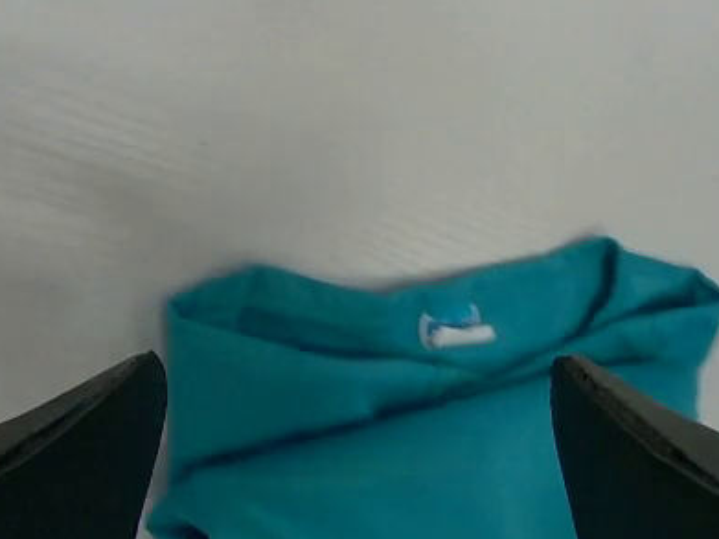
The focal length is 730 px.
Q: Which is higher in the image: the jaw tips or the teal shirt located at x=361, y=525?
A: The jaw tips
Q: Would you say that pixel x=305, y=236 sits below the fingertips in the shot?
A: No
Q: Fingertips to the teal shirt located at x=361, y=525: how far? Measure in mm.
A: About 139 millimeters
